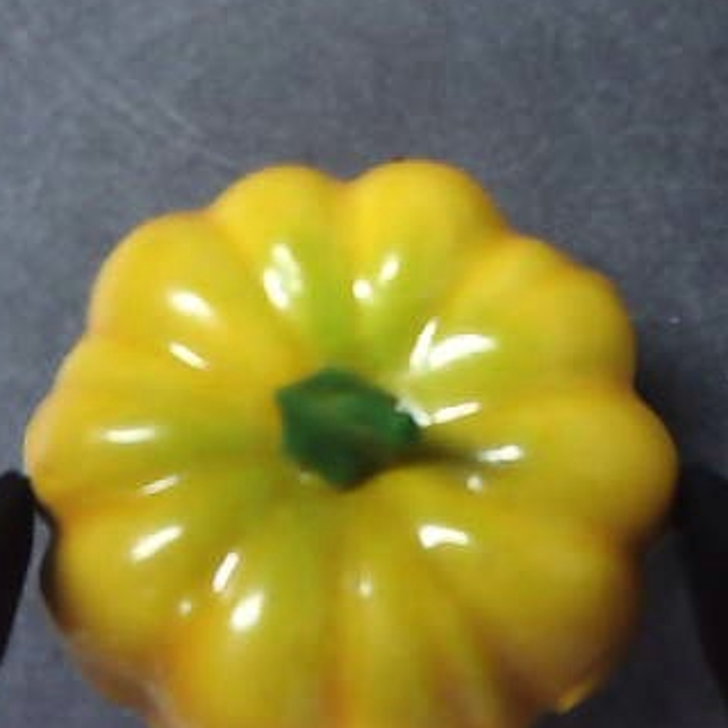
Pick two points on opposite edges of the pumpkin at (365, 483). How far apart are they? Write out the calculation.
Real size ≈ 6.6 cm
Opposite edges: (39, 496), (673, 472)
Size in pixels = sqrt((673 - 39)^2 + (496 - 472)^2) = 634 px
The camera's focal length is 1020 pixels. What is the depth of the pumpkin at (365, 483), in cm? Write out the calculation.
Depth = focal length * real size / size in pixels = 1020 * 6.6 / 634 = 10.6 cm
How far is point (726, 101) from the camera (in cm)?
17.6
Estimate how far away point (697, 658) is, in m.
0.153
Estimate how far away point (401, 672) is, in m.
0.095
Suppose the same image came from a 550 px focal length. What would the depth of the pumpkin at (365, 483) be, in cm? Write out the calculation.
Depth = focal length * real size / size in pixels = 550 * 6.6 / 634 = 5.7 cm
